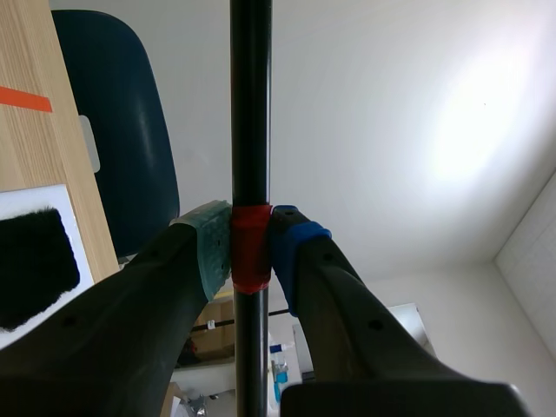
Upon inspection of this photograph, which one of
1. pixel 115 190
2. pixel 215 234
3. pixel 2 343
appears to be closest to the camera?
pixel 215 234

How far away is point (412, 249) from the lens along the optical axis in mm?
2343

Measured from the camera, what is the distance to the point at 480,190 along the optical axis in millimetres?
1960

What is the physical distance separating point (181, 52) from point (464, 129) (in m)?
1.292

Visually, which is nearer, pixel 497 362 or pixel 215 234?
pixel 215 234

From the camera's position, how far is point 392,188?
1824mm

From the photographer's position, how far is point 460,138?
5.357 ft

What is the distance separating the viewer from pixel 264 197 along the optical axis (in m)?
0.119

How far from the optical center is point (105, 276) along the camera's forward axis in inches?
20.18

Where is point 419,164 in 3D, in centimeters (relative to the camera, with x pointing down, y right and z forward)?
(-21.3, 68.8, 172.1)

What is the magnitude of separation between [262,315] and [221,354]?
2.539 metres

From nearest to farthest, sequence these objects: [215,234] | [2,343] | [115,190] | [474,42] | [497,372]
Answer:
[215,234], [2,343], [115,190], [474,42], [497,372]

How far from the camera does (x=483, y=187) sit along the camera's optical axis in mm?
1936

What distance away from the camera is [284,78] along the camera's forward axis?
50.35 inches

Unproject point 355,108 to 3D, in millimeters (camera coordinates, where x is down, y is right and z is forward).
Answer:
(-411, 301, 1418)

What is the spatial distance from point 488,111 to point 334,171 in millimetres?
749

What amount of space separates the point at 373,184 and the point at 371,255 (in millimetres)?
716

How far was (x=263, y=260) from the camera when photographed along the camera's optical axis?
0.120m

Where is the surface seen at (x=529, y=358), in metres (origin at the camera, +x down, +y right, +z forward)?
(1.038, 1.680, 2.290)

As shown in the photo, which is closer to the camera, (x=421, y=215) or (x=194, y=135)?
(x=194, y=135)

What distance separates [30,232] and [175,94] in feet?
3.602

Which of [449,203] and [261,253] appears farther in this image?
[449,203]

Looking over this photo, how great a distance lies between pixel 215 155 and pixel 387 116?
764 millimetres
